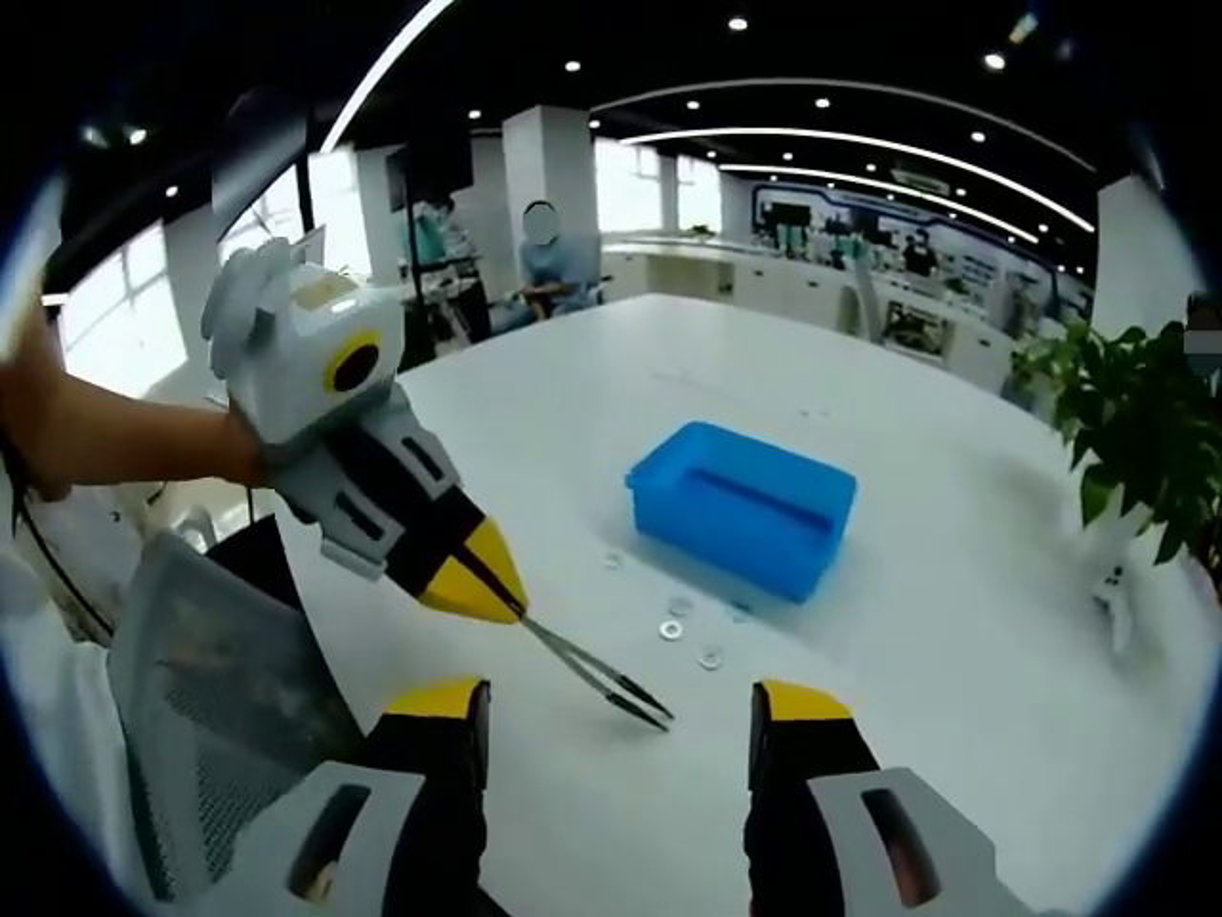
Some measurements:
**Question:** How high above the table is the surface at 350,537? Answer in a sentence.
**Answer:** Its height is 13.7 centimetres.

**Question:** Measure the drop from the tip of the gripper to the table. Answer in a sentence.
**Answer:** I'd estimate 11.1 centimetres.

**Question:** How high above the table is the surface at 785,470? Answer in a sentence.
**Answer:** Its height is 3.5 centimetres.

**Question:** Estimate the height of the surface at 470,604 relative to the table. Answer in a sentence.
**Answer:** Its height is 10.0 centimetres.

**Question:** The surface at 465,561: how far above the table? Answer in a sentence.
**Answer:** It's 10.9 centimetres up.

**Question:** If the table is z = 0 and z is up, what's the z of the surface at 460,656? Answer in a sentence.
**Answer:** It's 0.0 centimetres up.

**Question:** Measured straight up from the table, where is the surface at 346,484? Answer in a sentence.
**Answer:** It's 15.3 centimetres up.

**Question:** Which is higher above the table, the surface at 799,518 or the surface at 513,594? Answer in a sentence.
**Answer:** It's the surface at 513,594.

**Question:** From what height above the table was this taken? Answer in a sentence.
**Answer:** The camera is at 23.7 centimetres.

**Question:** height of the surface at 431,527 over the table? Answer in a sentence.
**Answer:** Its height is 12.4 centimetres.

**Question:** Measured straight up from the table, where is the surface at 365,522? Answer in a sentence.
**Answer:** Its height is 13.8 centimetres.

